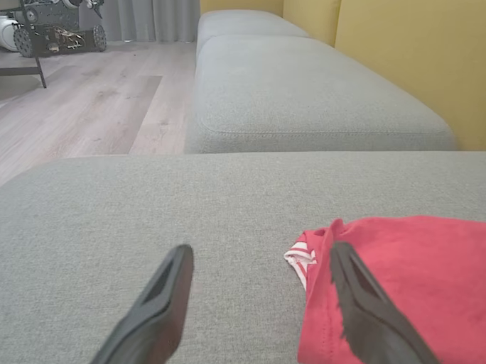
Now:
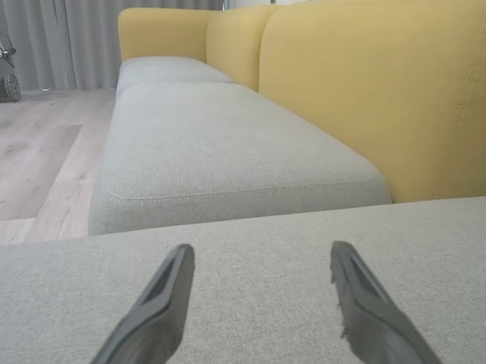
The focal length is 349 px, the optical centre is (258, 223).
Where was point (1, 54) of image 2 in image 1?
[91, 4]
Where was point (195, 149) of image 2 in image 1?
[278, 94]
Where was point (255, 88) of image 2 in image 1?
[331, 43]
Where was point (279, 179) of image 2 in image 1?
[352, 124]
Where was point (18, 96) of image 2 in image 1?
[104, 47]
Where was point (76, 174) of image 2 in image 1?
[159, 120]
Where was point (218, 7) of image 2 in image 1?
out of view
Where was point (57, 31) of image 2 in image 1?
out of view
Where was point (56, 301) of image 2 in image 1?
[188, 186]
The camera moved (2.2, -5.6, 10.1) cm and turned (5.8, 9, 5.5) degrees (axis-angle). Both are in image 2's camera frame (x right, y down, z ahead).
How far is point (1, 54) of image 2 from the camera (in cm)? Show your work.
In image 1: (91, 4)
Lens distortion: too large to triangulate
Depth ≈ 259.2 cm
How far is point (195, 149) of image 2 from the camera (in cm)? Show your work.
In image 1: (278, 94)
Lens distortion: small
With the camera's turn undone = (278, 94) rotated by (-5.8, -9, -5.5) degrees = (213, 134)
Disparity in x = 213 − 195 = 18 px
Pixels from centre = 213 − 258 = -45 px
Depth = (focal length × move right − pixels from centre × move ahead) ÷ disparity = (349 × 2.2 − (-45) × 10.1) ÷ 18 = (767.8 − (-454.5)) ÷ 18 = 1222.3 ÷ 18 = 67.9 cm
